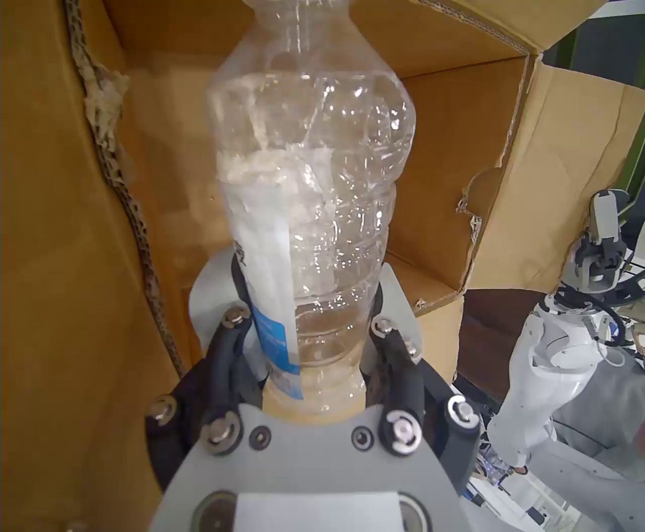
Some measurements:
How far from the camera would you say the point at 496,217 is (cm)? Around 24.4cm
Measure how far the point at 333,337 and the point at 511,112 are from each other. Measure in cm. Around 27.3cm
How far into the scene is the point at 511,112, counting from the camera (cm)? Around 21.0cm
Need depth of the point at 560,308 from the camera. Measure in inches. Around 11.9in
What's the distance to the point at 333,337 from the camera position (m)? Around 0.095m
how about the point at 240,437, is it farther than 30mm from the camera Yes
